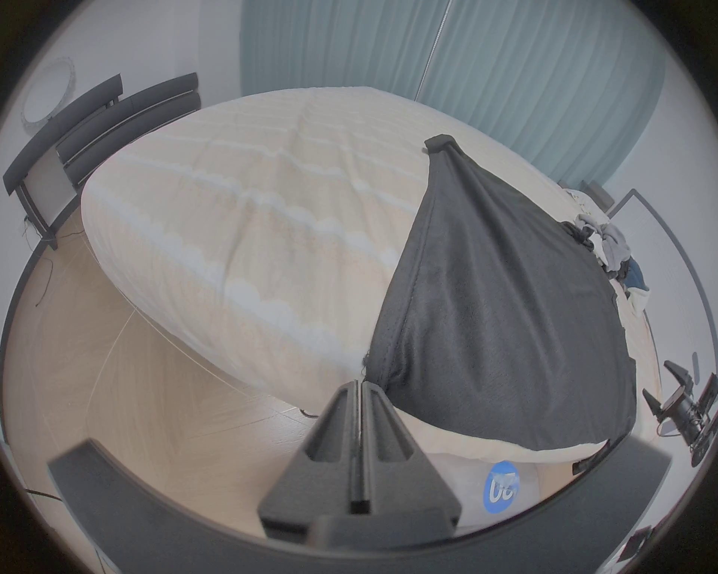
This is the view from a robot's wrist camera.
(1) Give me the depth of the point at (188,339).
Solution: 13.6 centimetres
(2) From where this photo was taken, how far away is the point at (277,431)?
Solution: 37.7 centimetres
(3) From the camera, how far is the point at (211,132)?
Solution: 20.9 centimetres
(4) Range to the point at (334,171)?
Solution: 18.8 centimetres
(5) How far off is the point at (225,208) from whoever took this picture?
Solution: 13.3 centimetres
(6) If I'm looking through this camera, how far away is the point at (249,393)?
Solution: 40.5 centimetres
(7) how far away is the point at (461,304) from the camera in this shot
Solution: 13.1 centimetres
